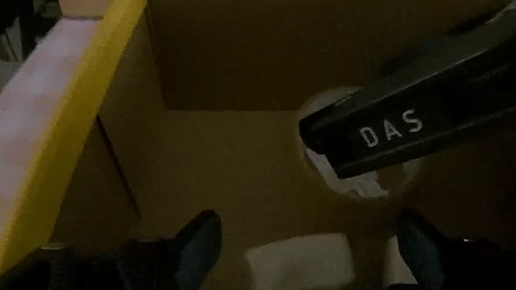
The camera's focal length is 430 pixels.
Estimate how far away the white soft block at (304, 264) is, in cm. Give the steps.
Real span ~ 5.8 cm
Edge pixels: (251, 274), (351, 256)
Span in pixels = sqrt((351 - 251)**2 + (274 - 256)**2) = 102 px
Depth = focal length * real span / span in pixels = 430 * 5.8 / 102 = 24.5 cm
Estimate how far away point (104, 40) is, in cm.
18.9
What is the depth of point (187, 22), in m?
0.260
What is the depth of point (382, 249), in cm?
24.3
